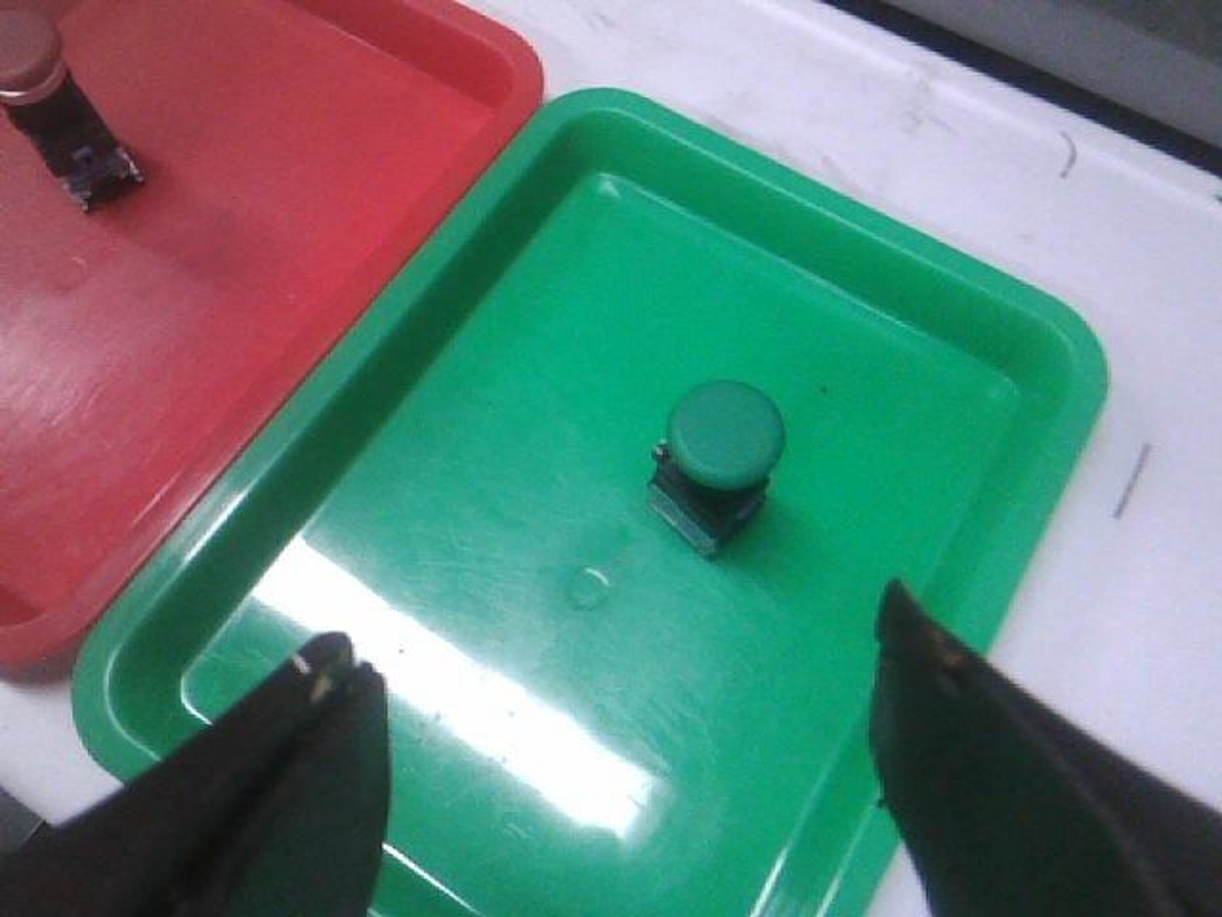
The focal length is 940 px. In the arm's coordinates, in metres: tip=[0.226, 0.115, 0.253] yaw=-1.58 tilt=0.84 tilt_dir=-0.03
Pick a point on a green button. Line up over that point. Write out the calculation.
Green button: at (720, 461)
Spot straight below the gripper: (615, 840)
Offset right in the picture ≈ 0.034 m
Offset up in the picture ≈ 0.102 m
Picture right, in the arm's axes = (cos(yaw), sin(yaw)) = (cos(-1.58), sin(-1.58)) = (-0.009, -1.000)
Picture up, in the arm's axes = (-sin(yaw), cos(yaw)) = (1.000, -0.009)
Move = offset right × picture right + offset up × picture up = 0.034 × (-0.009, -1.000) + 0.102 × (1.000, -0.009) = (0.102, -0.035) m
Target = tip + move = (0.226, 0.115) + (0.102, -0.035) = (0.328, 0.080) m
Length of the move = √(0.102² + (-0.035)²) = 0.108 m
Lined up before the move (within 0.02 m)? 0.108 ≥ 0.02, so no
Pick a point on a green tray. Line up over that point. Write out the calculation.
Green tray: at (480, 633)
Spot straight below the gripper: (615, 840)
Offset right in the picture ≈ -0.049 m
Offset up in the picture ≈ 0.070 m
Picture right, in the arm's axes = (cos(yaw), sin(yaw)) = (cos(-1.58), sin(-1.58)) = (-0.009, -1.000)
Picture up, in the arm's axes = (-sin(yaw), cos(yaw)) = (1.000, -0.009)
Move = offset right × picture right + offset up × picture up = -0.049 × (-0.009, -1.000) + 0.070 × (1.000, -0.009) = (0.070, 0.048) m
Target = tip + move = (0.226, 0.115) + (0.070, 0.048) = (0.296, 0.163) m
Length of the move = √(0.070² + 0.048²) = 0.085 m
Lined up before the move (within 0.02 m)? 0.085 ≥ 0.02, so no
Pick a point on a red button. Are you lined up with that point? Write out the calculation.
Red button: at (56, 115)
Spot straight below the gripper: (615, 840)
Offset right in the picture ≈ -0.214 m
Offset up in the picture ≈ 0.259 m
Picture right, in the arm's axes = (cos(yaw), sin(yaw)) = (cos(-1.58), sin(-1.58)) = (-0.009, -1.000)
Picture up, in the arm's axes = (-sin(yaw), cos(yaw)) = (1.000, -0.009)
Move = offset right × picture right + offset up × picture up = -0.214 × (-0.009, -1.000) + 0.259 × (1.000, -0.009) = (0.261, 0.212) m
Target = tip + move = (0.226, 0.115) + (0.261, 0.212) = (0.487, 0.327) m
Length of the move = √(0.261² + 0.212²) = 0.336 m
Lined up (within 0.02 m)? 0.336 ≥ 0.02, so no
